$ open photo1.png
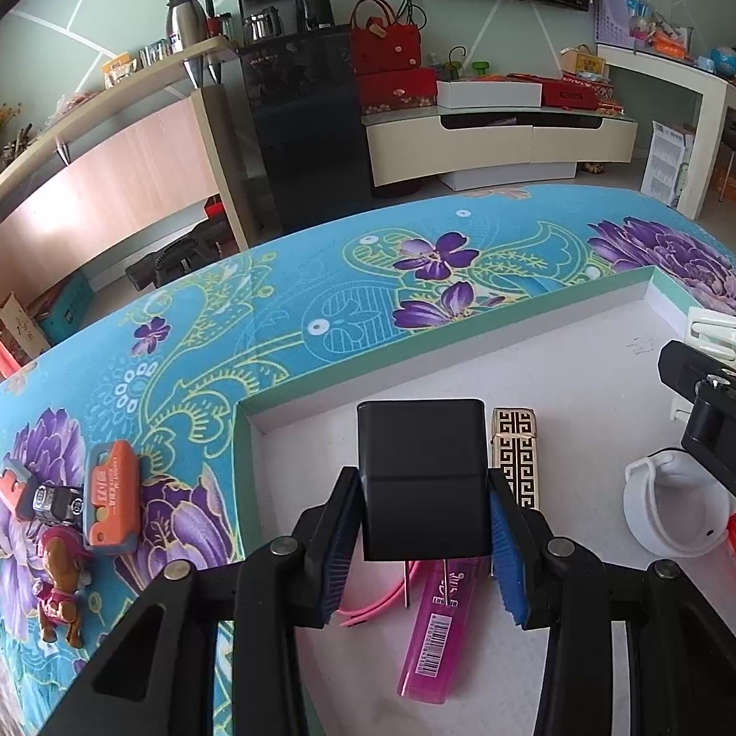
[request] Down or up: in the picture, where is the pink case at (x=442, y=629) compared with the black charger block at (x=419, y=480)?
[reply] down
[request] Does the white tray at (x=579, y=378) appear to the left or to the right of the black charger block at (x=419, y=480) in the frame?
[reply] right
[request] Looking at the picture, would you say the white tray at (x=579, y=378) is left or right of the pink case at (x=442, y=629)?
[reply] right
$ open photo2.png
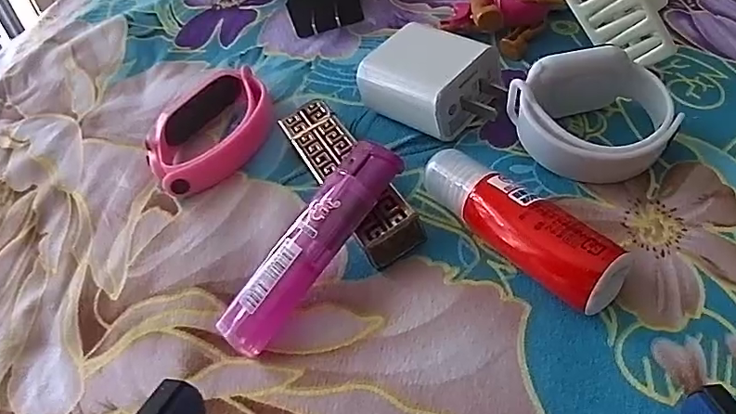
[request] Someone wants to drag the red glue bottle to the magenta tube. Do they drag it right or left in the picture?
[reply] left
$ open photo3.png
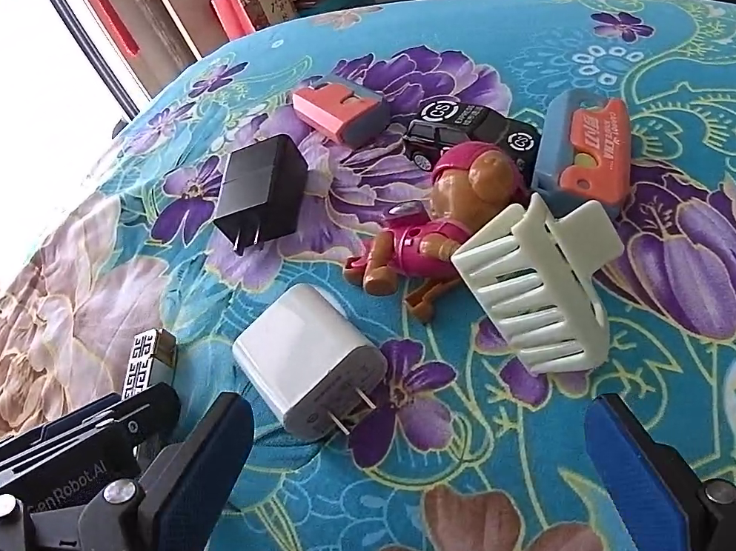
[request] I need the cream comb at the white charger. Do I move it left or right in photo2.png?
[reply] left
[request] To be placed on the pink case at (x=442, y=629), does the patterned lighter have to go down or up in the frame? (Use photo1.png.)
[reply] down
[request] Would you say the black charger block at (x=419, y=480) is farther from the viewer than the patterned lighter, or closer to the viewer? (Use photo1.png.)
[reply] closer
